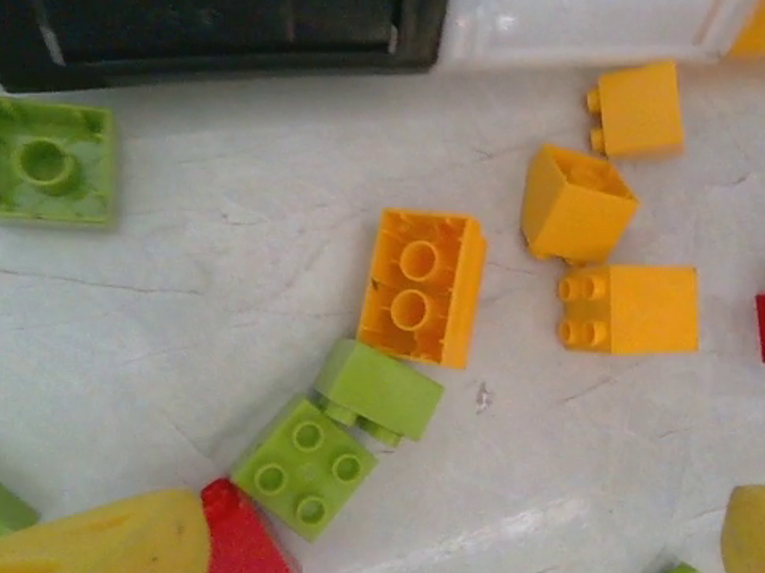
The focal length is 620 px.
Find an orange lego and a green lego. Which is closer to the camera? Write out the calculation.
Orange lego: at (582, 204), depth ≈ 21.8 cm
Green lego: at (303, 469), depth ≈ 18.8 cm
Depths: 18.8 < 21.8
Closer: green lego
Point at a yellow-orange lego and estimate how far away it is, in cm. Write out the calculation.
Pixel: (420, 306)
Edges: (370, 274), (478, 295)
Size in pixels = √((478 - 370)² + (295 - 274)²) = 110 px
Real size ≈ 3.5 cm
Depth = focal length × real size / size in pixels = 620 × 3.5 / 110 = 19.7 cm
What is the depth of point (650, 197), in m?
0.263
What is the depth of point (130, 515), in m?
0.080
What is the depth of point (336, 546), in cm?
20.9
